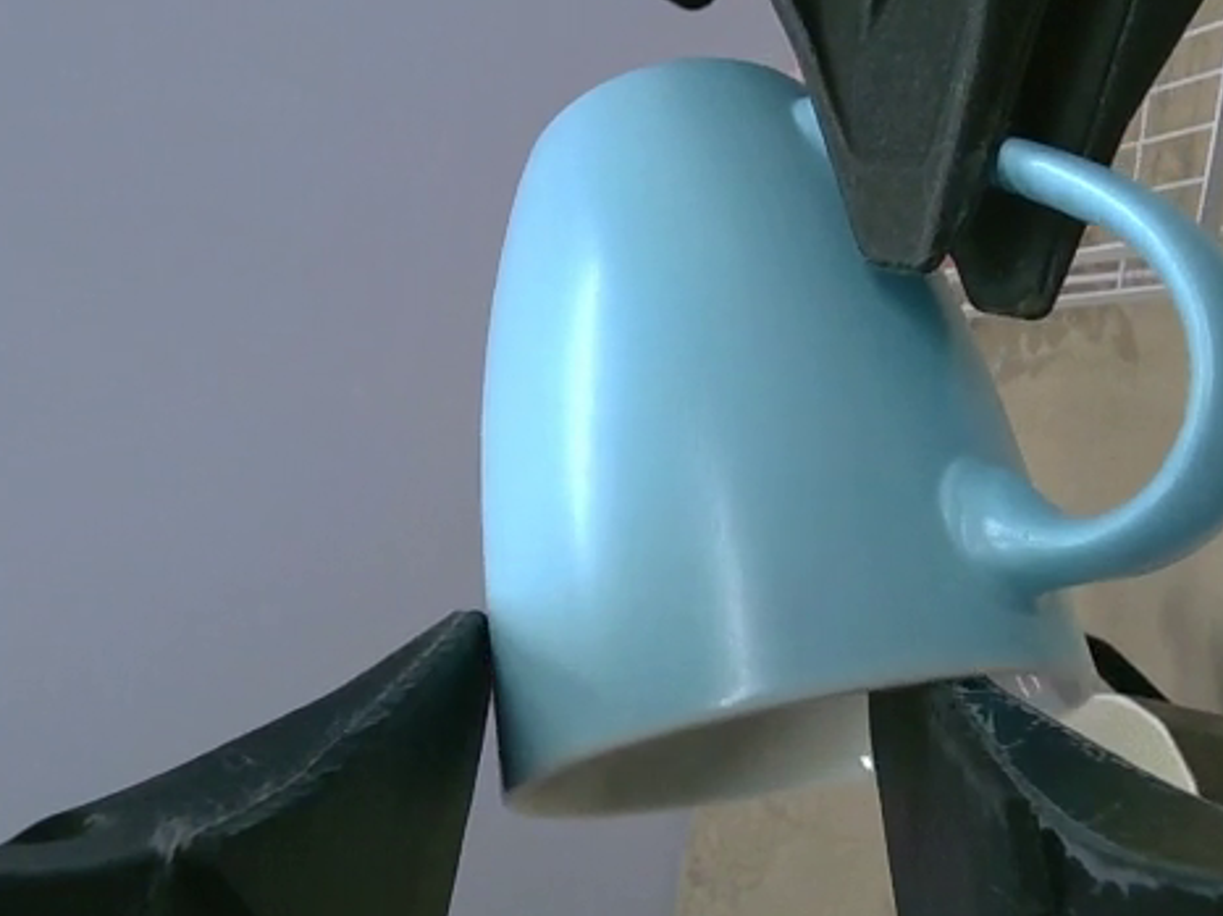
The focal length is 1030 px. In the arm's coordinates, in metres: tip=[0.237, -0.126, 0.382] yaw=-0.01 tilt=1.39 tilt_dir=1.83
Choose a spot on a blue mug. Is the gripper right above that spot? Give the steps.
Blue mug: pixel (696, 405)
Where the gripper would land: (678, 637)
Gap right in the image ≈ 0.035 m
Gap up in the image ≈ 0.016 m
Image right, in the arm's axes = (cos(yaw), sin(yaw)) = (cos(-0.01), sin(-0.01)) = (1.000, -0.010)
Image up, in the arm's axes = (-sin(yaw), cos(yaw)) = (0.010, 1.000)
Move = gap right × image right + gap up × image up = 0.035 × (1.000, -0.010) + 0.016 × (0.010, 1.000) = (0.035, 0.016) m
Target = tip + move = (0.237, -0.126) + (0.035, 0.016) = (0.272, -0.110) m
Length of the move = √(0.035² + 0.016²) = 0.038 m
Lined up (within 0.02 m)? 0.038 ≥ 0.02, so no
